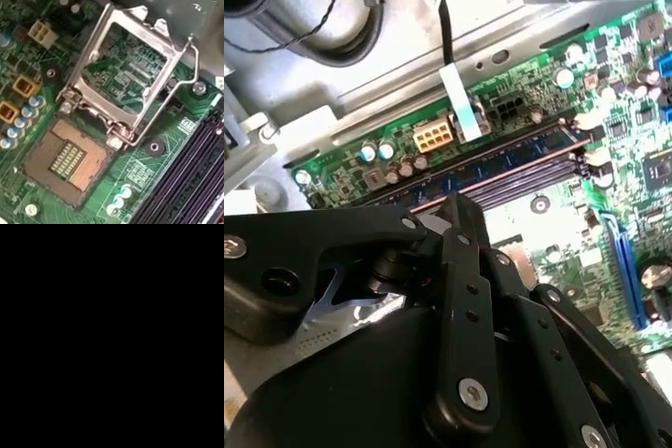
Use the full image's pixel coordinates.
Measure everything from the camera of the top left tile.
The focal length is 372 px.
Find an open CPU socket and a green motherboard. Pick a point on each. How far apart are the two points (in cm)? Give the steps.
Open CPU socket: pixel (65, 159), depth ≈ 21.8 cm
Green motherboard: pixel (97, 206), depth ≈ 22.0 cm
Difference across the image ≈ 3.4 cm
Depth difference = 22.0 − 21.8 = 0.2 cm
Straight-line distance = √(difference across the image² + depth difference²) = √(3.4² + 0.2²) = 3.4 cm
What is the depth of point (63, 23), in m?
0.21
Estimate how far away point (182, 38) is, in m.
0.19
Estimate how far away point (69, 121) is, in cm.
21.4
